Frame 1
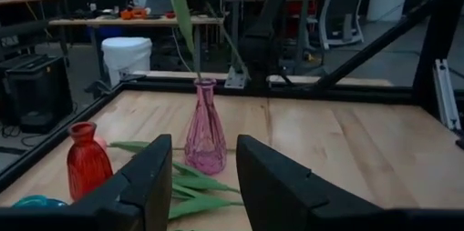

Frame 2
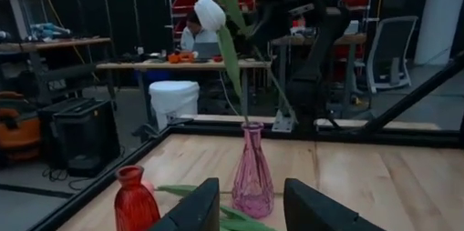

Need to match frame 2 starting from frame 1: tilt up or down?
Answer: Up.
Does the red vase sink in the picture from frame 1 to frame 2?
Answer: Yes.
